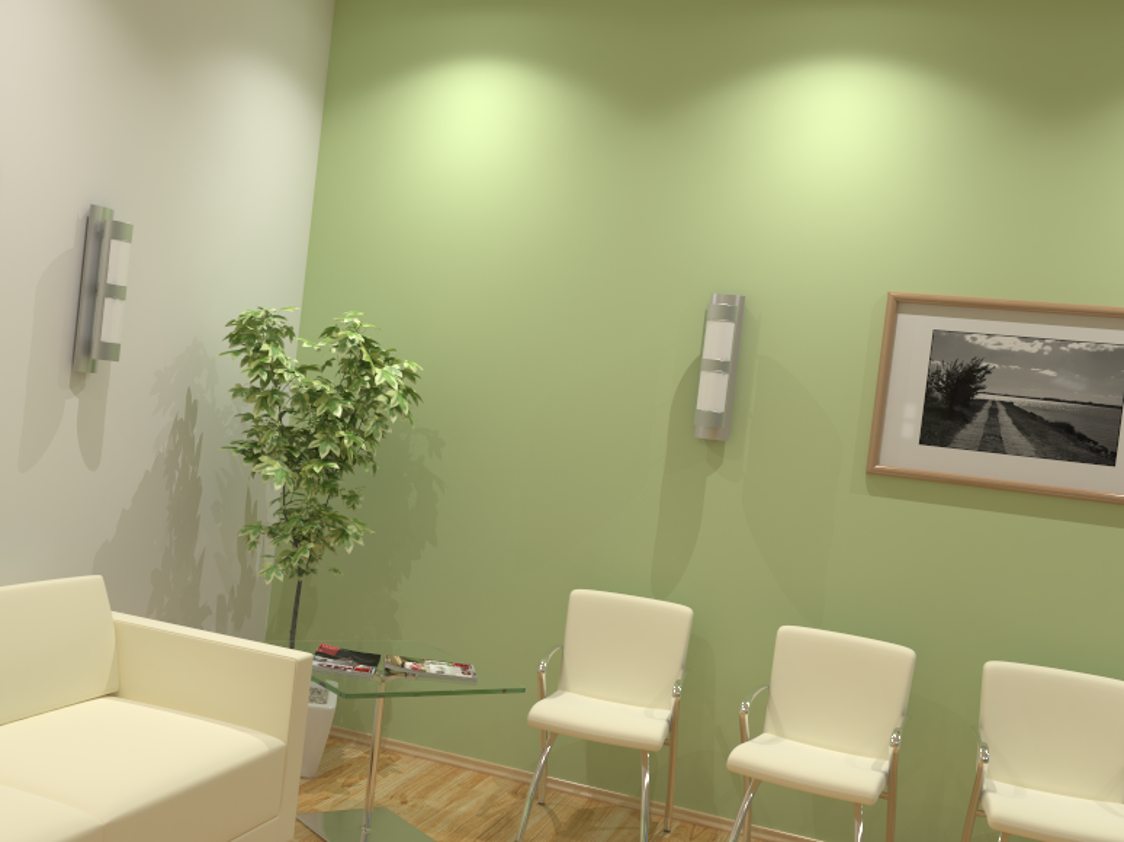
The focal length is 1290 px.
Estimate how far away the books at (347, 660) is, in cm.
456.9
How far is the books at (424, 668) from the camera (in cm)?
462.3
